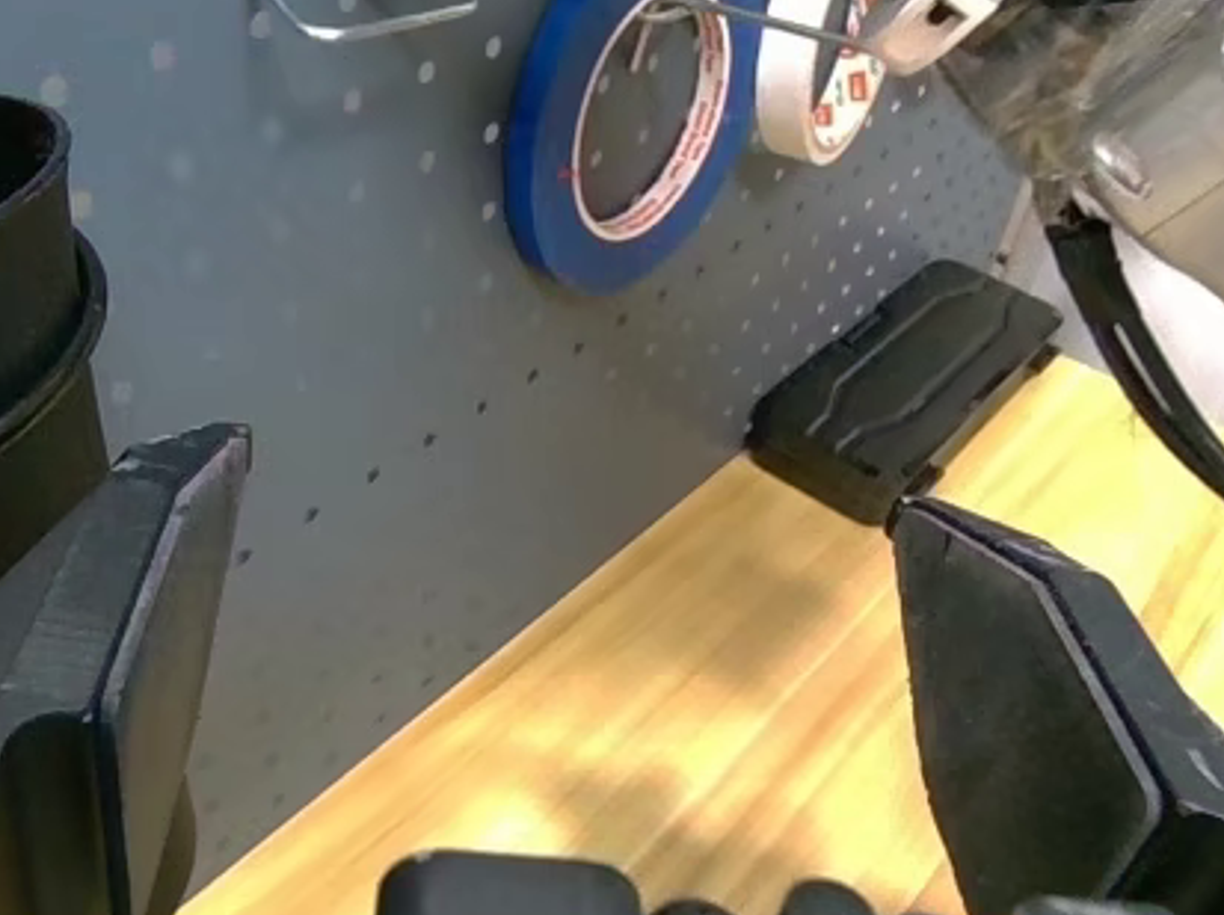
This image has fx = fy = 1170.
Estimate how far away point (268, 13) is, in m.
0.253
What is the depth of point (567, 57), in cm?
31.2
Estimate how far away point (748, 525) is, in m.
0.519
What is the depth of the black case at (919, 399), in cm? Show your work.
Real span ~ 7.2 cm
Opposite edges: (852, 332), (961, 441)
Span in pixels = sqrt((961 - 852)**2 + (441 - 332)**2) = 154 px
Depth = focal length * real span / span in pixels = 1170 * 7.2 / 154 = 54.7 cm
